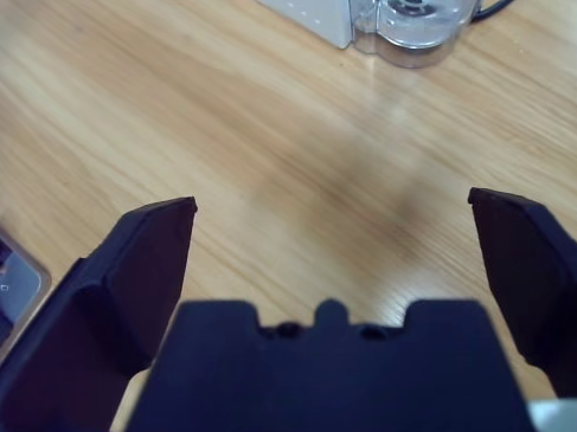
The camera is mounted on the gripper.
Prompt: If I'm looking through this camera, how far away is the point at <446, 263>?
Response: 226 mm

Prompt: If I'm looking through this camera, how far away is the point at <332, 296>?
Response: 239 mm

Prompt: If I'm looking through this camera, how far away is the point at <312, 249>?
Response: 248 mm

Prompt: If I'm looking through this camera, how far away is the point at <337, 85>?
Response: 261 mm

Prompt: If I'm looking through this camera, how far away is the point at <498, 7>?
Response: 237 mm

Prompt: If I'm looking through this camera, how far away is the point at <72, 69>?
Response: 314 mm

